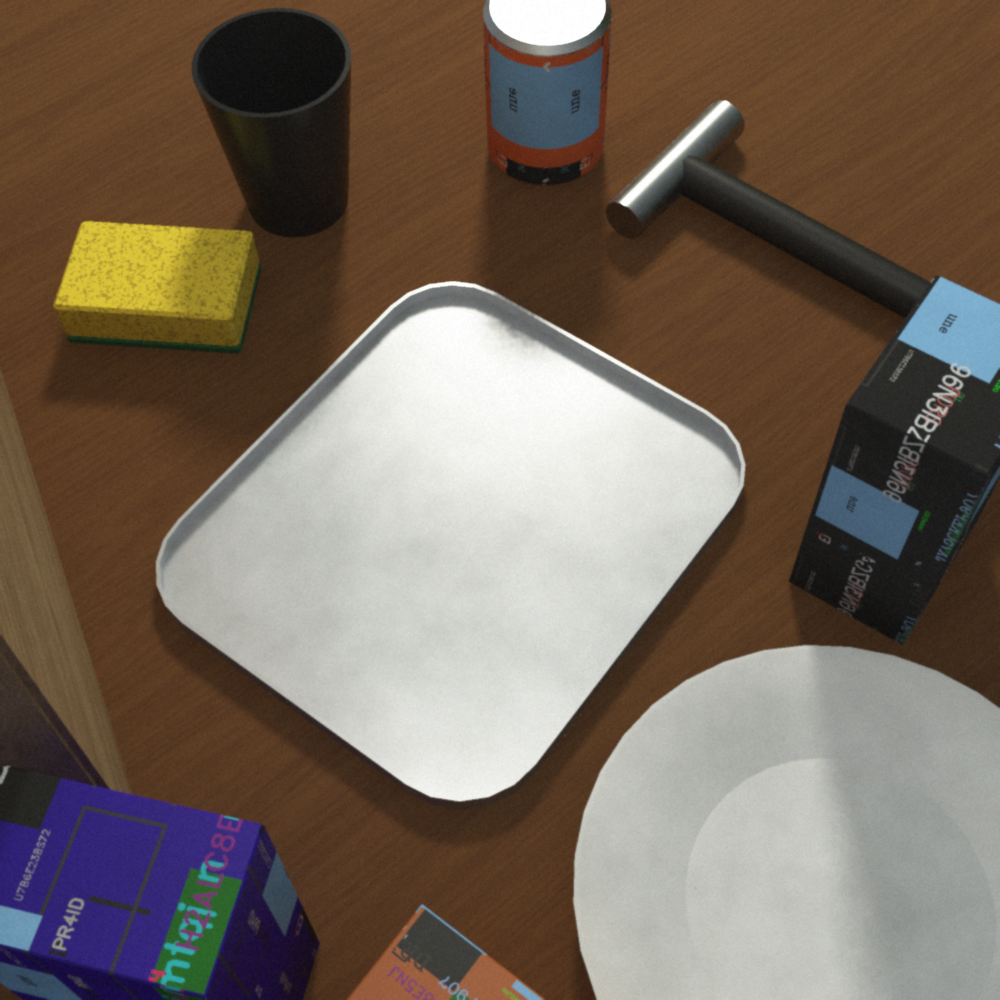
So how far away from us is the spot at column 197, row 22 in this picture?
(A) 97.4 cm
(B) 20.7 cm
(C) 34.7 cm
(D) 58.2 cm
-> A
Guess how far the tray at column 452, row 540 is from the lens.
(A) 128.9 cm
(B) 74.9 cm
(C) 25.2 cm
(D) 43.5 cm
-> B
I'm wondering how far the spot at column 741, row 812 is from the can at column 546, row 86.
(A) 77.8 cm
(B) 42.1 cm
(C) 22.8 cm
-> B
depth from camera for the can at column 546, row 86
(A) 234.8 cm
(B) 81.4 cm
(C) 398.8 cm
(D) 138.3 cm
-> B
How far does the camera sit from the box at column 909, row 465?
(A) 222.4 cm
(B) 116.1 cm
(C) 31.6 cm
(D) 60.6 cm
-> D
